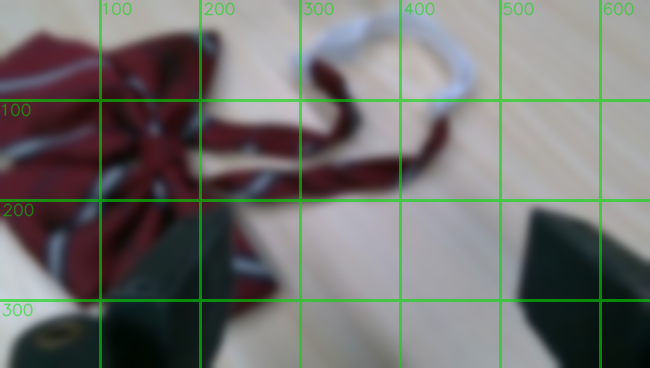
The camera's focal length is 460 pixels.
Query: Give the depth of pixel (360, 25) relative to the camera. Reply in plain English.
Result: I'd say 20.3 cm.
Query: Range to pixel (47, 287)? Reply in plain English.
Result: It's about 15.9 cm away.
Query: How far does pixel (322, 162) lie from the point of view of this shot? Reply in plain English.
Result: 18.4 cm from the camera.
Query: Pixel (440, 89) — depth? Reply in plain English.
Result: Looks like 20.3 cm.
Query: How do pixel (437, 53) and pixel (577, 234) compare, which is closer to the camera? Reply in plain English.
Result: Pixel (577, 234) is nearer.
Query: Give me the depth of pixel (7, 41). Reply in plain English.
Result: Close to 20.6 cm.
